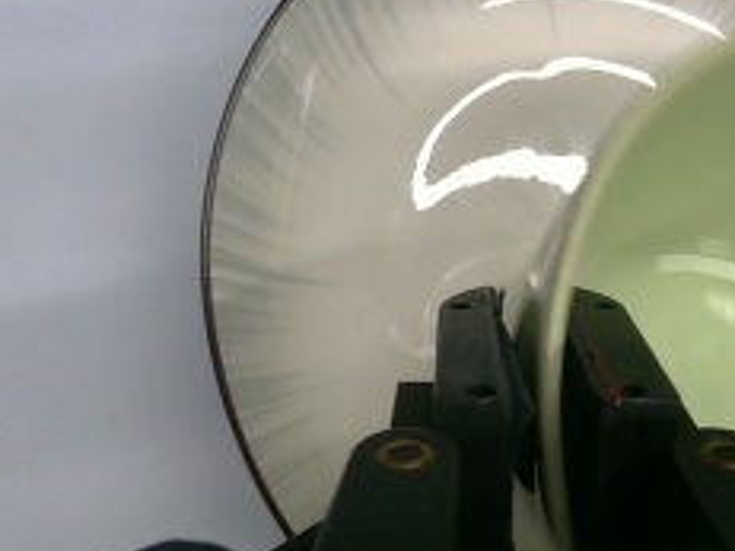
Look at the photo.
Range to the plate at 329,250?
145 mm
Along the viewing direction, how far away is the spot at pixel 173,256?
149 mm
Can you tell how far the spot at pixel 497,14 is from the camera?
161 mm
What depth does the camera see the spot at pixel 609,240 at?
153 mm
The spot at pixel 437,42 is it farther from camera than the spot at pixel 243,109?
yep
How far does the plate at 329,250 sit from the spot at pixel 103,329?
47 mm
